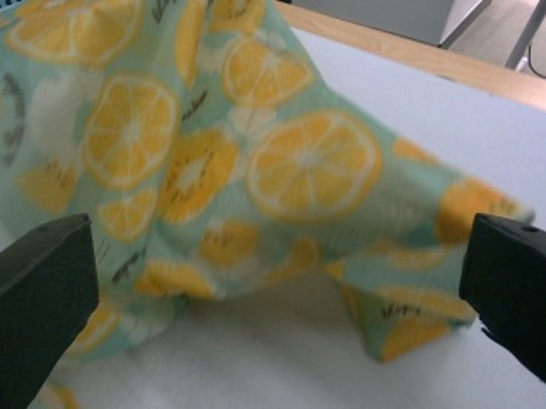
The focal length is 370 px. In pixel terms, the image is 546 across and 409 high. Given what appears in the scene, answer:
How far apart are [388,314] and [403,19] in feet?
5.588

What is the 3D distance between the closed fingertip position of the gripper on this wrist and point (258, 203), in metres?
0.037

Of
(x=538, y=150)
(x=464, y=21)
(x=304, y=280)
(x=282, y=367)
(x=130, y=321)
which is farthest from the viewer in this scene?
(x=464, y=21)

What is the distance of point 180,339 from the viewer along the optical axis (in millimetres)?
206

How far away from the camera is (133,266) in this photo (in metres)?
0.163

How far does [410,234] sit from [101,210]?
129 mm

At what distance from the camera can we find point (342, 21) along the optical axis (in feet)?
1.718

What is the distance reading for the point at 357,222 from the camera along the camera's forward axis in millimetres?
143

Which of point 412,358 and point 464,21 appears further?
point 464,21

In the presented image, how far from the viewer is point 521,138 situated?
0.328 meters

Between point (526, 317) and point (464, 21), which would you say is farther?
point (464, 21)

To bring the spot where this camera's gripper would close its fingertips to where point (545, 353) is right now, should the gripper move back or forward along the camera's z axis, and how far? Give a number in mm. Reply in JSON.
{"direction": "back", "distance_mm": 39}

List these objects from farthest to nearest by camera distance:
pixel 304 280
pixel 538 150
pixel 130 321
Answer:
pixel 538 150
pixel 304 280
pixel 130 321

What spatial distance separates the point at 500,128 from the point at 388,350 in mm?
238

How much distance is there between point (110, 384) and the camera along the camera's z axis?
19.1 cm

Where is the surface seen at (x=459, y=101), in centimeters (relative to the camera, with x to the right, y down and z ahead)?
(17.4, -9.7, 36.1)

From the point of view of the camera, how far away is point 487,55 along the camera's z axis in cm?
166.0

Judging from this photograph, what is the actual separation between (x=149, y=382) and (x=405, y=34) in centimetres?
178.9

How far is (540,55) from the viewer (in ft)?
5.373

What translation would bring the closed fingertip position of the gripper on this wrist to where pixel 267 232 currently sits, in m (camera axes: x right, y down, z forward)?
(-0.002, 0.005, 0.038)

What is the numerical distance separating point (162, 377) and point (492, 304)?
0.166 meters

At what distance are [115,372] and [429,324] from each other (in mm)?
174

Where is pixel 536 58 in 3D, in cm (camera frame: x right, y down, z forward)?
(108.6, -60.5, 161.8)

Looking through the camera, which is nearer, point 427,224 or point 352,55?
point 427,224

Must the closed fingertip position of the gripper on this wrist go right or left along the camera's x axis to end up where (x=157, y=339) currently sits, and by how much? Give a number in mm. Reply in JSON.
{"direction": "left", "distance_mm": 65}

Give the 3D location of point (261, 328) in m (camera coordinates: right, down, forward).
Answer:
(-0.007, 0.071, 0.212)

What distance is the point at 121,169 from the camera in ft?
0.533
